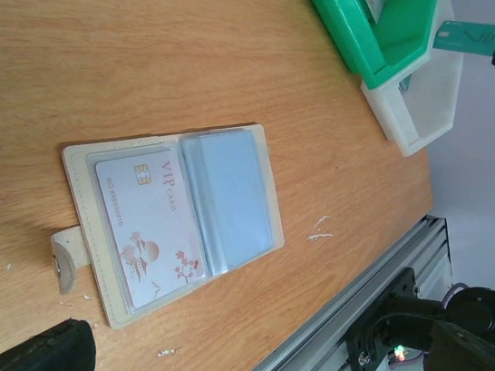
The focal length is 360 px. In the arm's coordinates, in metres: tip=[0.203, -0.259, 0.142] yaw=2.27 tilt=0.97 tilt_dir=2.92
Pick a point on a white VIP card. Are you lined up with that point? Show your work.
White VIP card: at (153, 224)
Where the gripper would land if lowered vertically: (65, 290)
Offset right in the picture ≈ 0.046 m
Offset up in the picture ≈ 0.036 m
Picture right, in the arm's axes = (cos(yaw), sin(yaw)) = (cos(2.27), sin(2.27)) = (-0.644, 0.765)
Picture up, in the arm's axes = (-sin(yaw), cos(yaw)) = (-0.765, -0.644)
Move = offset right · picture right + offset up · picture up = 0.046 · (-0.644, 0.765) + 0.036 · (-0.765, -0.644) = (-0.057, 0.012) m
New position = tip + move = (0.203, -0.259) + (-0.057, 0.012) = (0.146, -0.247) m
Distance to move = √((-0.057)² + 0.012²) = 0.058 m
Lined up (within 0.02 m)? 0.058 ≥ 0.02, so no
